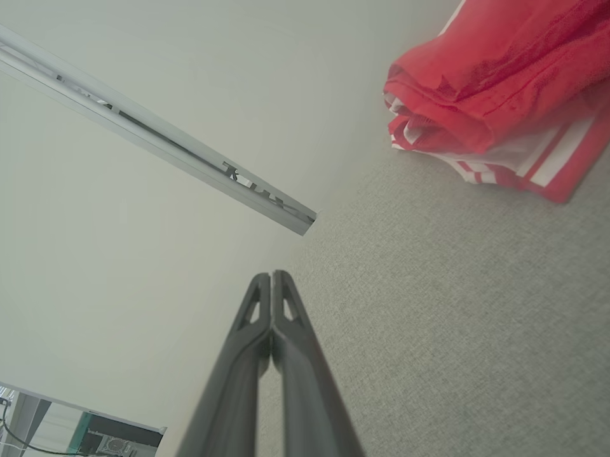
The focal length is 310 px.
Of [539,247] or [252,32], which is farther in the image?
[252,32]

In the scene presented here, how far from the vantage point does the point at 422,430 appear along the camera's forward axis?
0.171m

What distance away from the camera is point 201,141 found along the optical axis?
0.677 metres

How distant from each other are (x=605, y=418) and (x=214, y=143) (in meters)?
0.693

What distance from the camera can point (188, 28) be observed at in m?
0.590

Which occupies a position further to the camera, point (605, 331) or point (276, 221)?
point (276, 221)

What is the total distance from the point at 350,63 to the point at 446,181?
49.6 cm

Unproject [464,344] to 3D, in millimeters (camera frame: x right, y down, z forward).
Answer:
(88, 65, 180)

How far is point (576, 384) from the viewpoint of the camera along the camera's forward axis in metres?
0.135

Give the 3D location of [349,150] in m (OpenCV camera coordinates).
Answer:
(0.097, -0.175, 0.738)

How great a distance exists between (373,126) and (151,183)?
20.08 inches

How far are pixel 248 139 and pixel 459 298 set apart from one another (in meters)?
0.590

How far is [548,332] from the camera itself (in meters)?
0.153

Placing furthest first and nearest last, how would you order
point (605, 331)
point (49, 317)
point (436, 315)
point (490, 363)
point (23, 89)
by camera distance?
point (49, 317) → point (23, 89) → point (436, 315) → point (490, 363) → point (605, 331)

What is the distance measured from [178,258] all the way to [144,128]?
0.313m

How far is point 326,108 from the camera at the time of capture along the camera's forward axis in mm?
693

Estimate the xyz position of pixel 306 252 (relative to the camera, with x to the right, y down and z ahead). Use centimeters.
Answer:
(0.2, 3.2, 42.3)

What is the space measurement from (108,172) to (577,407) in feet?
2.599

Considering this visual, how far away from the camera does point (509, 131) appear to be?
0.640 ft

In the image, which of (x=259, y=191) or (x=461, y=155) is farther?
(x=259, y=191)

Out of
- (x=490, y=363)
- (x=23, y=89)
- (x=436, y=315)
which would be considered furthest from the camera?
(x=23, y=89)

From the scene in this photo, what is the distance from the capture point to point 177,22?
1.917ft

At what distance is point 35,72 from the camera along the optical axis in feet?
1.849
